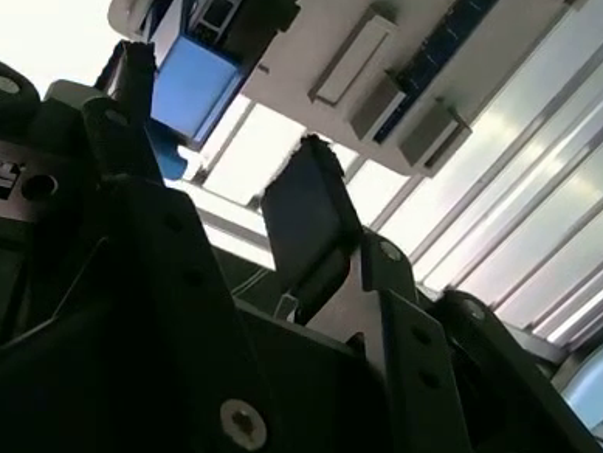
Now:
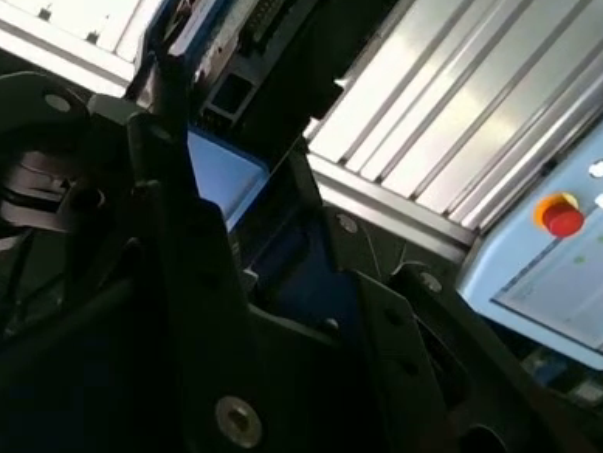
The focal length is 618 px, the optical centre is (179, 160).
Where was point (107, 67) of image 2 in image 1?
hidden
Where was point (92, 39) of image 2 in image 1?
hidden
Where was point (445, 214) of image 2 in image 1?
[528, 329]
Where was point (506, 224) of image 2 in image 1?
out of view
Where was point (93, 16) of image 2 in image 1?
hidden
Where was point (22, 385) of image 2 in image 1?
on the gripper
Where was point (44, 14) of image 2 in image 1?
hidden
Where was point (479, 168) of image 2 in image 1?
[578, 276]
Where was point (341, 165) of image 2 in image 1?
hidden
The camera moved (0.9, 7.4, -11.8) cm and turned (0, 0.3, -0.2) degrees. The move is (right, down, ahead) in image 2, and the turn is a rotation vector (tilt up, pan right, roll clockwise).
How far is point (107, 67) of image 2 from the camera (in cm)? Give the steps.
Match in image 1: hidden, so can't triangulate
Estimated depth ~ 49.1 cm
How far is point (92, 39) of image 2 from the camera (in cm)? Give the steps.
Match in image 1: hidden, so can't triangulate
Estimated depth ~ 48.2 cm
